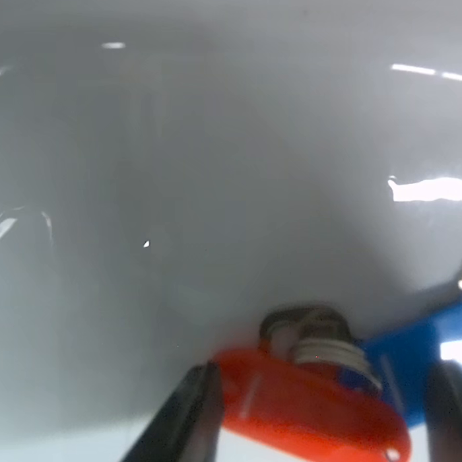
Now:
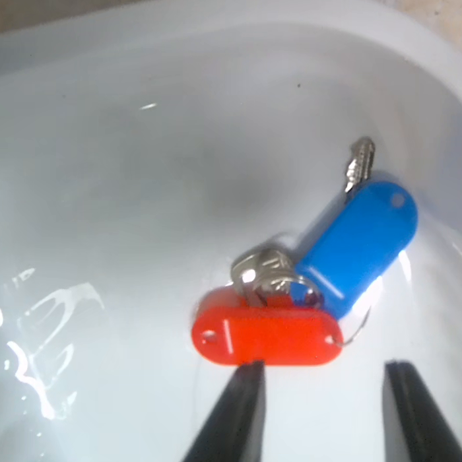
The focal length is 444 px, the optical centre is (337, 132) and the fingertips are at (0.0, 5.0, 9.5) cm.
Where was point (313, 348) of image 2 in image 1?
[351, 453]
